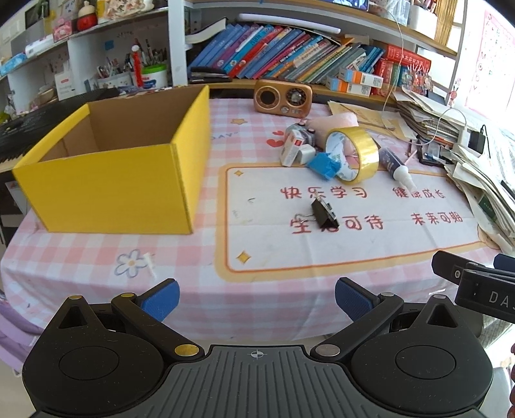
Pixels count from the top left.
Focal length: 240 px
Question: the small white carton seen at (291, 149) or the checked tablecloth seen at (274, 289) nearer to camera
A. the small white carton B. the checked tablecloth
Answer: B

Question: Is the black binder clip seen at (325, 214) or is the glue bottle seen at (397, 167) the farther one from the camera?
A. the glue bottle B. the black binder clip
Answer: A

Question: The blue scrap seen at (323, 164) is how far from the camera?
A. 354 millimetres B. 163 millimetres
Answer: A

